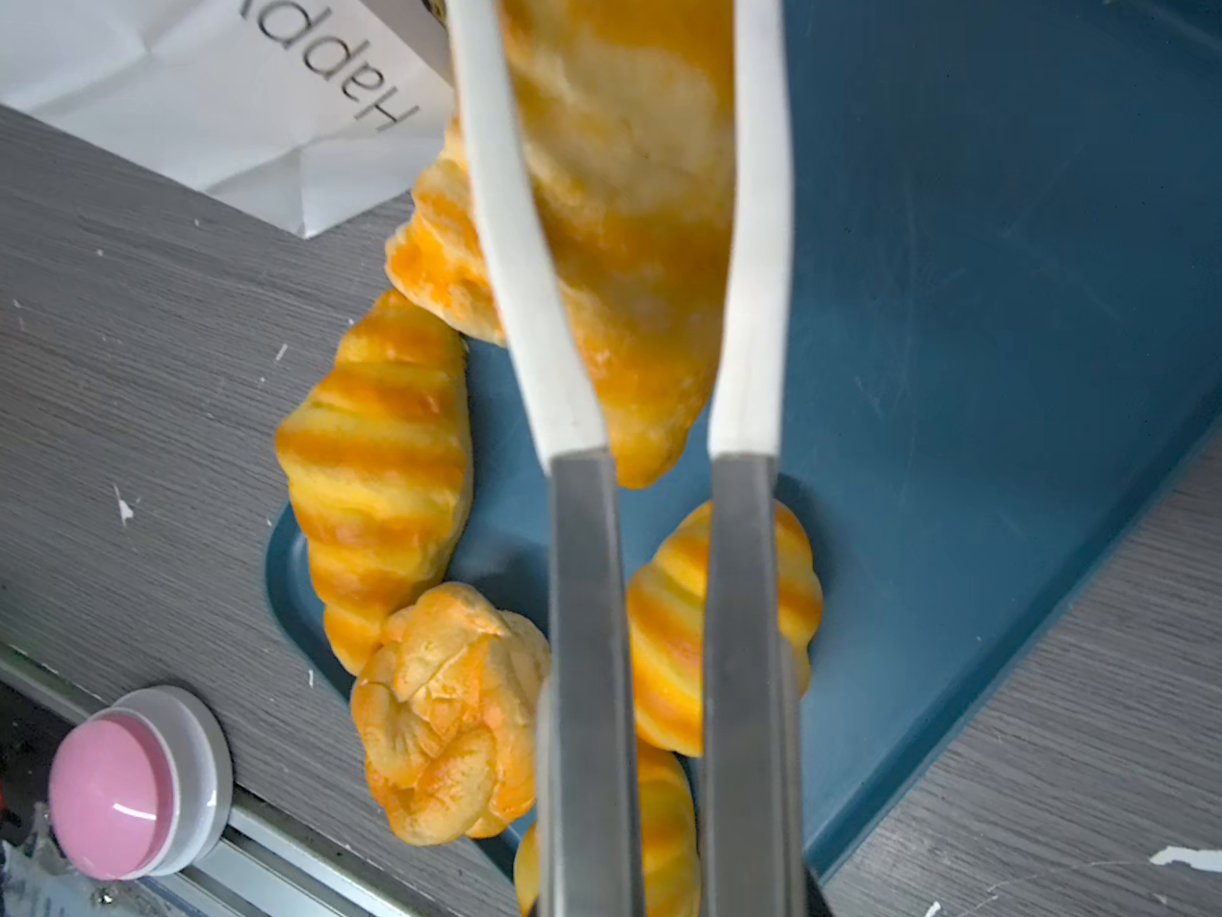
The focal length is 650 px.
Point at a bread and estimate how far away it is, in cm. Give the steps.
Pixel: (377, 436)
Opposite edges: (289, 487), (471, 475)
Size in the image = sqrt((471 - 289)**2 + (487 - 475)**2) = 182 px
Physical size ~ 6.6 cm
Distance from the camera = focal length * physical size / size in the image = 650 * 6.6 / 182 = 23.6 cm
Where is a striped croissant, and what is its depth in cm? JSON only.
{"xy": [666, 596], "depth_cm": 20.4}
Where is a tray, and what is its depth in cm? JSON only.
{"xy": [1096, 171], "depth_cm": 20.8}
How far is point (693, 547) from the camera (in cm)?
20.9
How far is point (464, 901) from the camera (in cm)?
29.0
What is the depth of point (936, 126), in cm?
22.0
